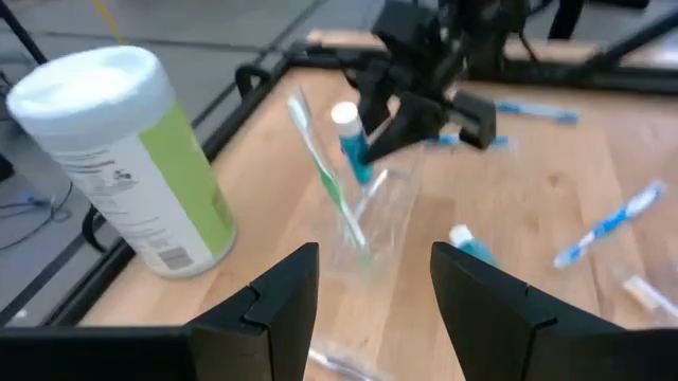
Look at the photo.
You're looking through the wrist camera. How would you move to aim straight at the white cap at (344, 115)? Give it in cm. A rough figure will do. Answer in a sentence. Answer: Shift it 1 centimeter left and 2 centimeters up.
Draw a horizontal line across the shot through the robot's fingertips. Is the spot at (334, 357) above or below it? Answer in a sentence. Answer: The spot at (334, 357) appears below the robot's fingertips in the shot.
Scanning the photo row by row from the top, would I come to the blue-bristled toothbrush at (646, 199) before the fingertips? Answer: Yes.
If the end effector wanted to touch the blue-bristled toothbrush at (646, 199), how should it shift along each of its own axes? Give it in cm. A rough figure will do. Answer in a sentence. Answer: The TCP reaches the blue-bristled toothbrush at (646, 199) after a tool-frame translation of 33 centimeters right, 8 centimeters down and 26 centimeters forward.
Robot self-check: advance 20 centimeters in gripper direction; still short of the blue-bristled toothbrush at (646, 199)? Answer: Yes.
